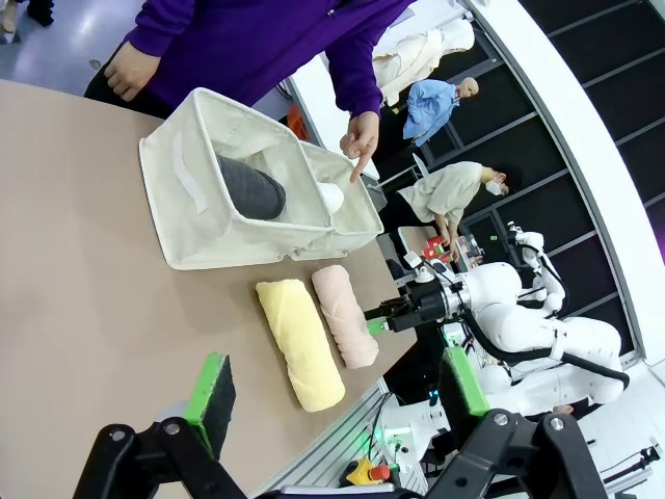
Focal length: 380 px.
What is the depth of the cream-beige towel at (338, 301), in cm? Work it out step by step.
Actual span ≈ 21.6 cm
Endpoints: (324, 267), (366, 366)
Apparent span = √((366 − 324)² + (366 − 267)²) = 108 px
Distance = focal length × actual span ÷ apparent span = 380 × 21.6 ÷ 108 = 76.0 cm
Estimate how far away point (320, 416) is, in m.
0.611
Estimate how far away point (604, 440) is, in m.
2.448
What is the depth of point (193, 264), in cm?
50.3
